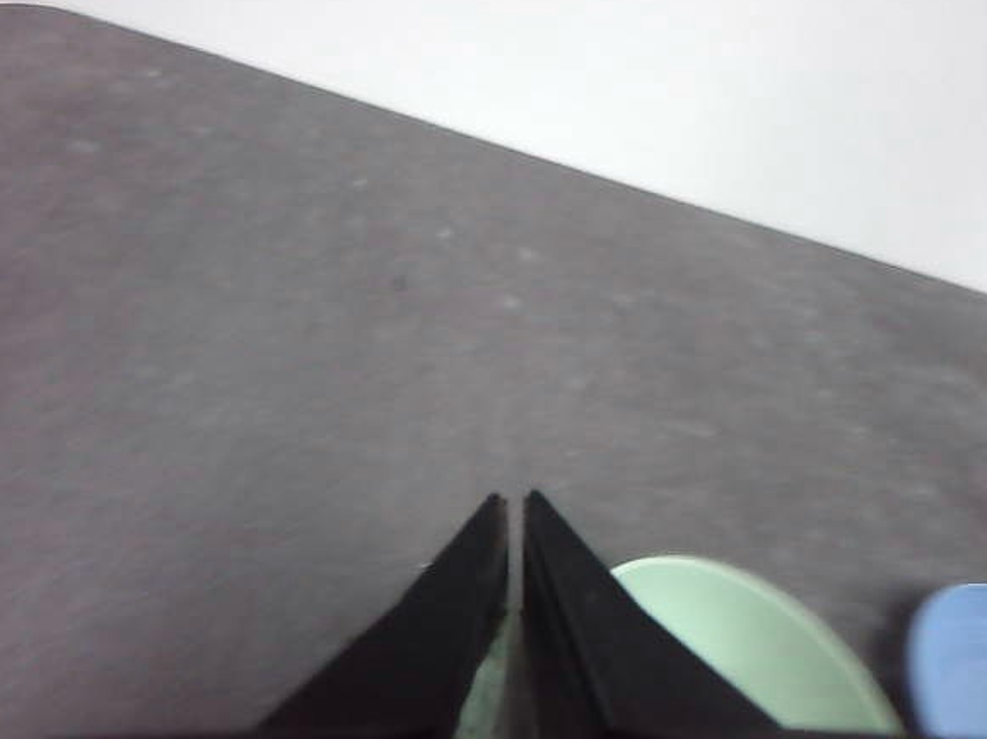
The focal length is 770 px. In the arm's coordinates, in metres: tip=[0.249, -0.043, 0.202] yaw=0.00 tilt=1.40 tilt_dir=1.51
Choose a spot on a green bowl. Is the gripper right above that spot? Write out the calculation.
Green bowl: pixel (745, 645)
Spot straight below the gripper: below the image
Offset right in the image ~ 0.149 m
Offset up in the image ~ 0.117 m
Image right, in the arm's axes = (cos(yaw), sin(yaw)) = (cos(0.00), sin(0.00)) = (1.000, 0.000)
Image up, in the arm's axes = (-sin(yaw), cos(yaw)) = (0.000, 1.000)
Move = offset right * image right + offset up * image up = 0.149 * (1.000, 0.000) + 0.117 * (0.000, 1.000) = (0.149, 0.117) m
Goal = tip + move = (0.249, -0.043) + (0.149, 0.117) = (0.398, 0.074) m
Distance to move = sqrt(0.149**2 + 0.117**2) = 0.189 m
Lined up (within 0.02 m)? 0.189 >= 0.02, so no
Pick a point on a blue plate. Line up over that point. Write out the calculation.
Blue plate: pixel (982, 656)
Spot straight below the gripper: below the image
Offset right in the image ~ 0.317 m
Offset up in the image ~ 0.170 m
Image right, in the arm's axes = (cos(yaw), sin(yaw)) = (cos(0.00), sin(0.00)) = (1.000, 0.000)
Image up, in the arm's axes = (-sin(yaw), cos(yaw)) = (0.000, 1.000)
Move = offset right * image right + offset up * image up = 0.317 * (1.000, 0.000) + 0.170 * (0.000, 1.000) = (0.317, 0.170) m
Goal = tip + move = (0.249, -0.043) + (0.317, 0.170) = (0.566, 0.127) m
Distance to move = sqrt(0.317**2 + 0.170**2) = 0.360 m
Lined up before moving (within 0.02 m)? 0.360 >= 0.02, so no
